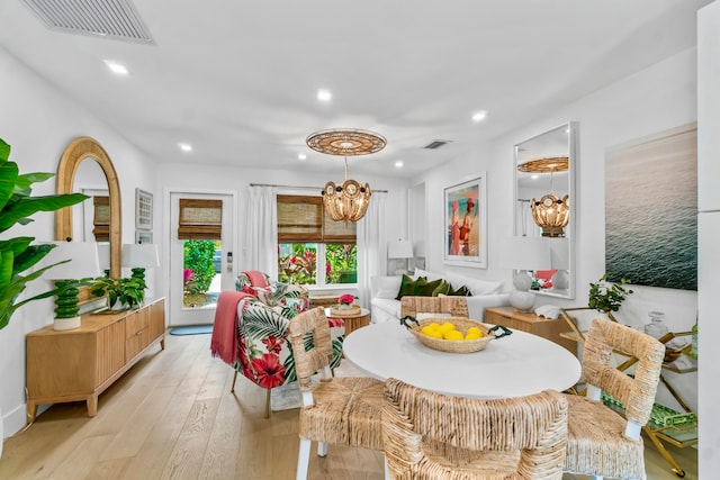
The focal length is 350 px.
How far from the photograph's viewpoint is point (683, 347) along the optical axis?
2.11 metres

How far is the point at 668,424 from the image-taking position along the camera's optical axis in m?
2.03

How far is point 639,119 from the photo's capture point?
253cm

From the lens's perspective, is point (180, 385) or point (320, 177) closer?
point (180, 385)

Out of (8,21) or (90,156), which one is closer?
(8,21)

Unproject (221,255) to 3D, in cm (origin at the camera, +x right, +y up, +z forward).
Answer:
(-219, -25, 555)

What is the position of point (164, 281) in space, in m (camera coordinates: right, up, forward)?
(-2.93, -0.63, 5.29)

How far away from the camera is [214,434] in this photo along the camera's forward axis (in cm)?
236

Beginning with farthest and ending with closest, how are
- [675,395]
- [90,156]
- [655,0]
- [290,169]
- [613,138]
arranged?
[290,169], [90,156], [613,138], [675,395], [655,0]

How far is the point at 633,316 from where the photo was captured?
256 cm

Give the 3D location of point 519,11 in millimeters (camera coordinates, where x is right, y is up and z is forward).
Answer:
(851, 1221, 1883)

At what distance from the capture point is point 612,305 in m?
2.54

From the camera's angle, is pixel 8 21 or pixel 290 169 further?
pixel 290 169

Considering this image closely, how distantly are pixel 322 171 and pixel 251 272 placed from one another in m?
2.11

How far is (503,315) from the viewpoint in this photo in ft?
10.7

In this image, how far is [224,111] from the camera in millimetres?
3297

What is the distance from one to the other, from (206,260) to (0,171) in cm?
416

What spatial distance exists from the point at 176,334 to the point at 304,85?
3985 mm

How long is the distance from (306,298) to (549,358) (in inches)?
136

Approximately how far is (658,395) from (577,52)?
240 centimetres

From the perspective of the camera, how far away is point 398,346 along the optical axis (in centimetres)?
172

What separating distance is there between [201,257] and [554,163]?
492 centimetres

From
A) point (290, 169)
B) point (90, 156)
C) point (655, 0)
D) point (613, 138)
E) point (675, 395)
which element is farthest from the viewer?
point (290, 169)
